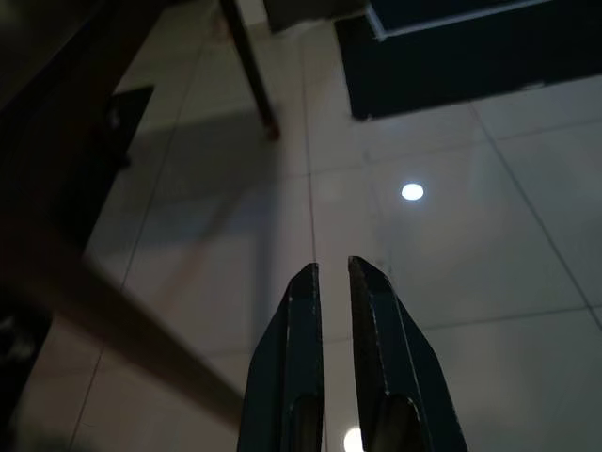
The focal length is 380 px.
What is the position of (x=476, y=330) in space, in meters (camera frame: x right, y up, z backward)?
(0.357, -0.218, -0.803)

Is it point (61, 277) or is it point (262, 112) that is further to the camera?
point (262, 112)

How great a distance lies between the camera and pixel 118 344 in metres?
0.383

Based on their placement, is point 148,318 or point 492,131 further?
point 492,131

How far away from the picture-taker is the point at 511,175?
3.374ft

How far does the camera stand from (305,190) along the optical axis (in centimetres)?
117.3

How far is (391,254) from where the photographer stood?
3.130ft

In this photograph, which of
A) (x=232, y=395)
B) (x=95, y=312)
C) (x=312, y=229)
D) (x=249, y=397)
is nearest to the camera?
(x=249, y=397)

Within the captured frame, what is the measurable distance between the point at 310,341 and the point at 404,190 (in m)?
1.048

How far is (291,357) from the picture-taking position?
7.4cm

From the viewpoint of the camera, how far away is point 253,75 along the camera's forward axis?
1197mm

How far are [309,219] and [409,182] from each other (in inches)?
11.93

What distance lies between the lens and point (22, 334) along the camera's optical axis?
3.134 ft

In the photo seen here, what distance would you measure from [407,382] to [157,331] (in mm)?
427

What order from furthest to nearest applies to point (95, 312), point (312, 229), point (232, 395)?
point (312, 229), point (232, 395), point (95, 312)

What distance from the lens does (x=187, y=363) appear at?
49.6 centimetres

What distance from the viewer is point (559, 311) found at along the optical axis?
792 mm

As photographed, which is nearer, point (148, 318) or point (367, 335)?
point (367, 335)

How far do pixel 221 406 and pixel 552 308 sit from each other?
684 mm

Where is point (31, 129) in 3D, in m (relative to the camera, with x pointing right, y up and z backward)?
(-0.215, 0.075, -0.300)

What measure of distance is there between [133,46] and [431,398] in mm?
533

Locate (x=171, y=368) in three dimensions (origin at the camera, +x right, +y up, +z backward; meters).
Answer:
(-0.161, -0.173, -0.464)

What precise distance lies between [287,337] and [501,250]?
0.941 metres
